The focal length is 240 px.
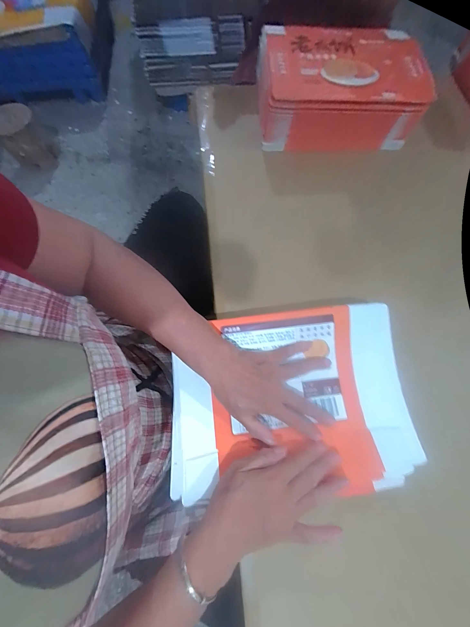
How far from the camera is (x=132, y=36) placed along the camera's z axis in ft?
3.761

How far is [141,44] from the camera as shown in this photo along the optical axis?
1.143 m

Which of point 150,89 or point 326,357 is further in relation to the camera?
point 150,89

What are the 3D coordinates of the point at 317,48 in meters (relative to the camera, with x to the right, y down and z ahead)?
(0.160, -0.512, 0.455)

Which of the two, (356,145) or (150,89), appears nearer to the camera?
(356,145)

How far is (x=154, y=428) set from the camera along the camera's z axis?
337 mm

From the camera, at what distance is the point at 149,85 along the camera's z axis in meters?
1.387

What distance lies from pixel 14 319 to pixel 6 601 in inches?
5.51

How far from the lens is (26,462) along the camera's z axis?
131 millimetres

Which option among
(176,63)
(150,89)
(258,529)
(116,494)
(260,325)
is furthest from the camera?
(150,89)

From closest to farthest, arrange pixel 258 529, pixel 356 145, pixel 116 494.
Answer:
pixel 116 494 → pixel 258 529 → pixel 356 145

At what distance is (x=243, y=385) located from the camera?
29.2 cm

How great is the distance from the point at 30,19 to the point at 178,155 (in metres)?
0.774

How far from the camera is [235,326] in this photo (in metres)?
0.338

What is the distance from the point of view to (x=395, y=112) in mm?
442

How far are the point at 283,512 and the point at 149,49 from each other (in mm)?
1839

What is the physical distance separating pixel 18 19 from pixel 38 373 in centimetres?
183.0

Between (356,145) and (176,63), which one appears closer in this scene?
(356,145)

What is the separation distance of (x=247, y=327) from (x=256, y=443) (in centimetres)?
15.5

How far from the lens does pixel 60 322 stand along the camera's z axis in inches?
6.41

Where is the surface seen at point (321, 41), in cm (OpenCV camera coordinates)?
(17.3, -54.6, 47.3)

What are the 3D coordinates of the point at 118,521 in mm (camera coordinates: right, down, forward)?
(-82, 147, 167)

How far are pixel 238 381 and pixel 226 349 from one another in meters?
0.042
